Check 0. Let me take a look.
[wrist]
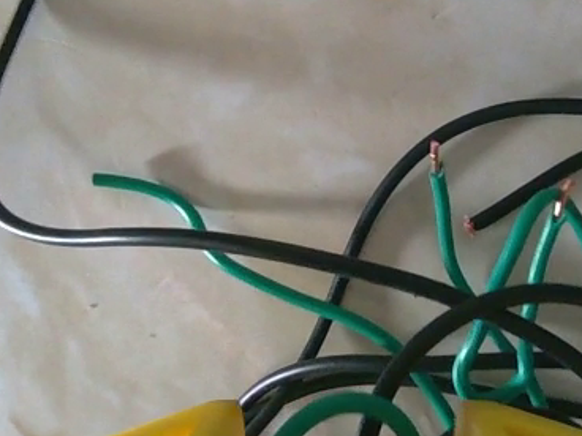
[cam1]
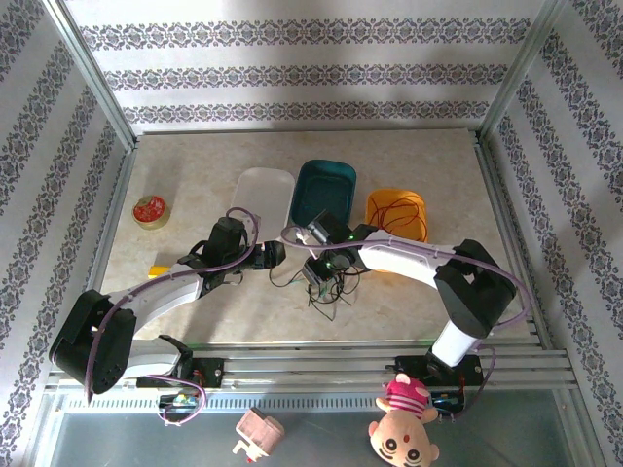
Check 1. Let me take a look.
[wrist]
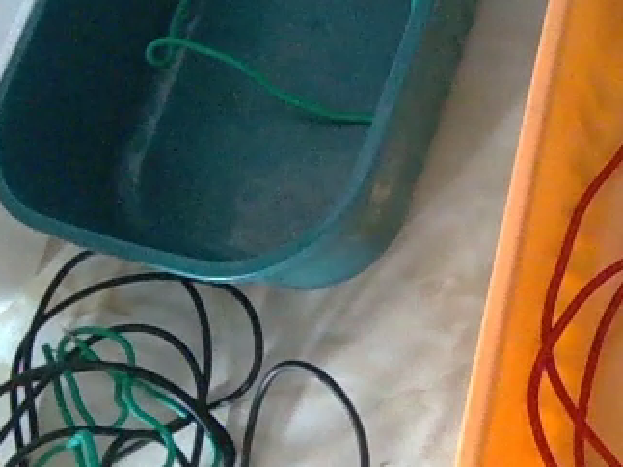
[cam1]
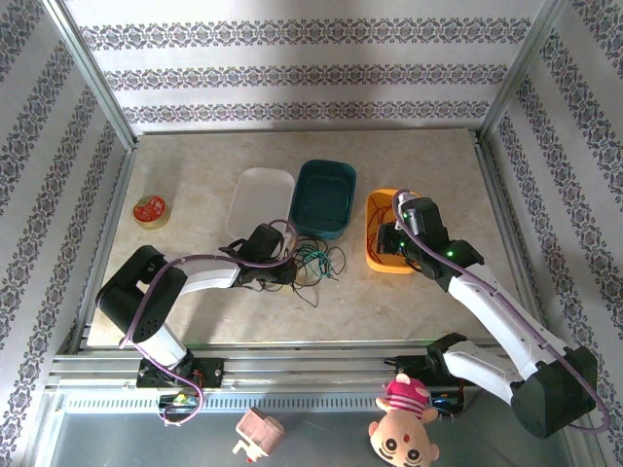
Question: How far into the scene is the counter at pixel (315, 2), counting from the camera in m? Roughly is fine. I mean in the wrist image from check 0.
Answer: 0.13

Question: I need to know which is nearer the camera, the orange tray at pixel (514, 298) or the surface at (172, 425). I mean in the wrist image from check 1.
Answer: orange tray at pixel (514, 298)

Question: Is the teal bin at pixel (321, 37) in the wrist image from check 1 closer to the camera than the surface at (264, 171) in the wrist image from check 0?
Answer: no

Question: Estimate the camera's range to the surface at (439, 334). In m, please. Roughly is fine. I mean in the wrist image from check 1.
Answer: 0.27

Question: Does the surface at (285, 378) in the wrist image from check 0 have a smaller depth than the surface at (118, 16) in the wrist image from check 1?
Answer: yes

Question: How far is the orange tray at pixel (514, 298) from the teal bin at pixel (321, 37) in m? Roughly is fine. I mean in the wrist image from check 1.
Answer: 0.17

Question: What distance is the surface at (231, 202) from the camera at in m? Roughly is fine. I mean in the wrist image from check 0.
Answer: 0.14

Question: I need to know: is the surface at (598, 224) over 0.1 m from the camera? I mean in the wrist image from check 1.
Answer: yes

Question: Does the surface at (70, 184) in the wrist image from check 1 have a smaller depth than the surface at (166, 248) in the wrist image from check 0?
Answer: no

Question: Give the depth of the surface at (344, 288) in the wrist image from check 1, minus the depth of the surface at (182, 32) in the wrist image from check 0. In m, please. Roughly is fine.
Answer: 0.15

